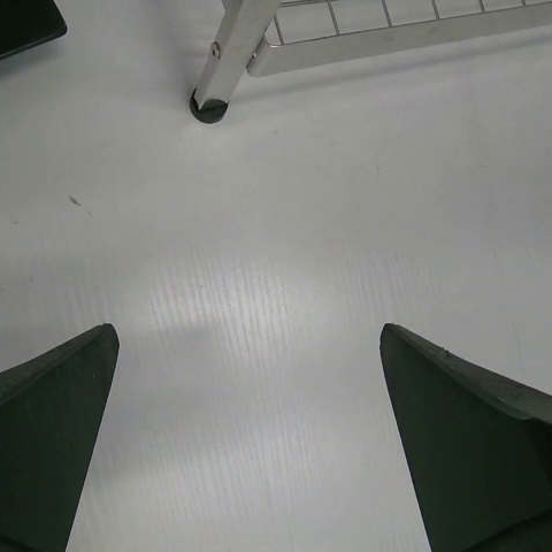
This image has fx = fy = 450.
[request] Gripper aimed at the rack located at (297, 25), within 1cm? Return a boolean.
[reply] false
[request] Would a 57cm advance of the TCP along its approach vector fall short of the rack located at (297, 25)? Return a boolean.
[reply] false
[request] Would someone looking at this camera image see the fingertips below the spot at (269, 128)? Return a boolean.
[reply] true
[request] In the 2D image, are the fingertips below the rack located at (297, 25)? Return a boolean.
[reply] true
